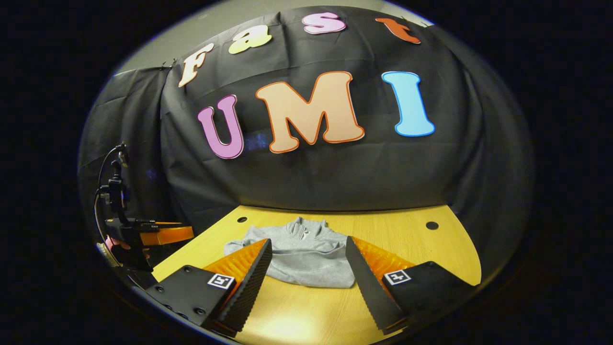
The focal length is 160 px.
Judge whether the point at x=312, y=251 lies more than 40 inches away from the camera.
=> no
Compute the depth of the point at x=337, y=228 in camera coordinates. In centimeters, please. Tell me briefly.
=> The point at x=337, y=228 sits 53.1 centimeters from the camera.
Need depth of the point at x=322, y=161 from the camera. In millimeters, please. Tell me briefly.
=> In this image, the depth of the point at x=322, y=161 is roughly 578 millimeters.
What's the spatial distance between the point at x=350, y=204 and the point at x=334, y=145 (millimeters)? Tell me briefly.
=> Measured in 3D, the distance from the point at x=350, y=204 to the point at x=334, y=145 is 275 millimeters.
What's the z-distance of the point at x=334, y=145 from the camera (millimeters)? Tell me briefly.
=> Seen from the camera, the point at x=334, y=145 lies at a depth of 548 millimeters.
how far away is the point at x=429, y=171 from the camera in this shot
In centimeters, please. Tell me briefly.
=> The z-distance from the camera to the point at x=429, y=171 is 47.4 centimeters.
